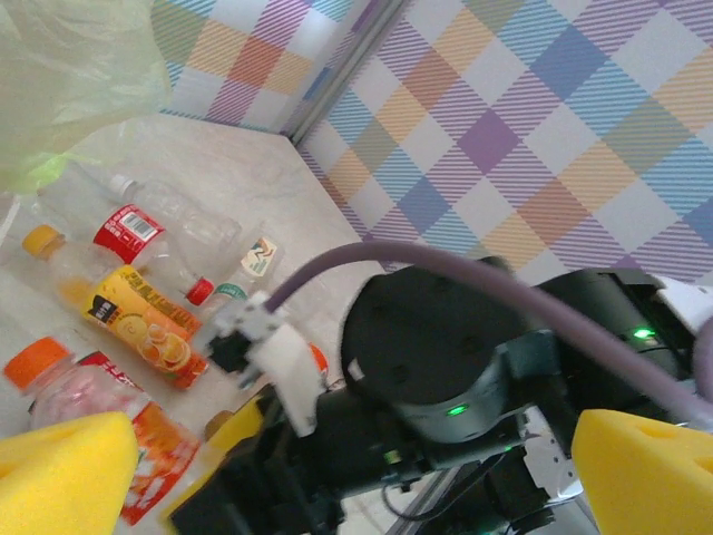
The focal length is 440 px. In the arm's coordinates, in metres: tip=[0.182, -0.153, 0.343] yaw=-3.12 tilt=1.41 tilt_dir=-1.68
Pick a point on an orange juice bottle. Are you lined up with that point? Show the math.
Orange juice bottle: at (133, 319)
Where the gripper would land if it went straight down: below the picture
Offset right in the picture ≈ -0.038 m
Offset up in the picture ≈ 0.238 m
Picture right, in the arm's axes = (cos(yaw), sin(yaw)) = (cos(-3.12), sin(-3.12)) = (-1.000, -0.022)
Picture up, in the arm's axes = (-sin(yaw), cos(yaw)) = (0.022, -1.000)
Move = offset right * picture right + offset up * picture up = -0.038 * (-1.000, -0.022) + 0.238 * (0.022, -1.000) = (0.043, -0.237) m
Goal = tip + move = (0.182, -0.153) + (0.043, -0.237) = (0.225, -0.390) m
Distance to move = sqrt(0.043^2 + (-0.237)^2) = 0.241 m
Lined up (within 0.02 m)? 0.241 >= 0.02, so no
